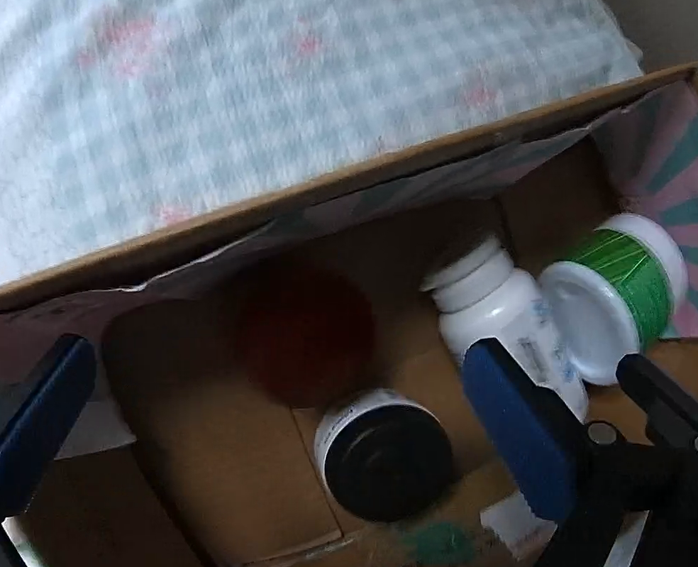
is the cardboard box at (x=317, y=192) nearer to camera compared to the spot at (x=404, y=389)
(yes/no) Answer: yes
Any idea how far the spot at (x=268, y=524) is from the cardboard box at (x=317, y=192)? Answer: 183 mm
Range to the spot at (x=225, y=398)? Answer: 197 mm
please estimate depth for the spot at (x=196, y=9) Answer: 192 mm
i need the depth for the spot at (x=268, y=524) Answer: 204 mm
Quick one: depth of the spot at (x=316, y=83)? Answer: 206 mm
